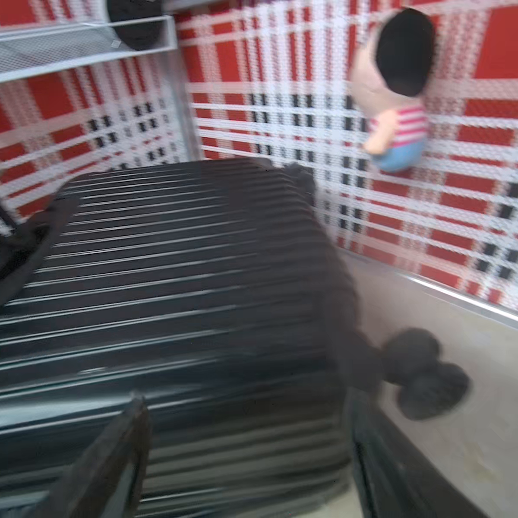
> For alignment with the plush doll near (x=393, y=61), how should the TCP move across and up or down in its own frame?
right: 17.3 cm, up: 12.6 cm
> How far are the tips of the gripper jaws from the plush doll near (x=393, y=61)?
39.9 cm
